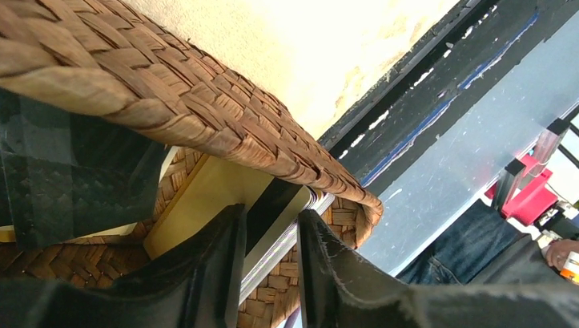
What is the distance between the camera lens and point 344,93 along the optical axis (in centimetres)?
21.4

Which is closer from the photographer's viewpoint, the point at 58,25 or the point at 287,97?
the point at 58,25

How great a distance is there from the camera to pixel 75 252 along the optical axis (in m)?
0.16

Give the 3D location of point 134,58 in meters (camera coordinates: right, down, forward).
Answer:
(-0.029, -0.020, 0.063)

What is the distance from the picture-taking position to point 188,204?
0.569 feet

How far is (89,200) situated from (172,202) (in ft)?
0.14

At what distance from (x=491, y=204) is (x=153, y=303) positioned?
103.8cm

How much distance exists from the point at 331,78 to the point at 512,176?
2.144ft

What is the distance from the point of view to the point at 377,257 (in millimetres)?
529

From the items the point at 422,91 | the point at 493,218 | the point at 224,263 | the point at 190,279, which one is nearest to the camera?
the point at 190,279

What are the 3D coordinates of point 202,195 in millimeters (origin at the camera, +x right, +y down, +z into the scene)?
(-42, 15, 168)

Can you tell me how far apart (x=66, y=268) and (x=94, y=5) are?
12.0cm

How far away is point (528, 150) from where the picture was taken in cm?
71.7

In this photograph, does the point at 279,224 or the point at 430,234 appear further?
the point at 430,234

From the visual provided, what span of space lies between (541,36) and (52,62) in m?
0.41

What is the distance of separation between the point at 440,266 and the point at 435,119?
688 millimetres

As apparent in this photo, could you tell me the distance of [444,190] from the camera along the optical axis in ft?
1.65

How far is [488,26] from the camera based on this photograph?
26.3cm

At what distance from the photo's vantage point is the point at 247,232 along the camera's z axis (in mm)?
150

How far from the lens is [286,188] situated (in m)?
0.14

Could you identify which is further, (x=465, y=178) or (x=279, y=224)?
(x=465, y=178)

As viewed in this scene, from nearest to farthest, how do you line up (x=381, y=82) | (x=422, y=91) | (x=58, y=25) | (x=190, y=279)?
1. (x=58, y=25)
2. (x=190, y=279)
3. (x=381, y=82)
4. (x=422, y=91)

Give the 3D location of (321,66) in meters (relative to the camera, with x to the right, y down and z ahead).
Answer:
(0.017, -0.052, 0.184)
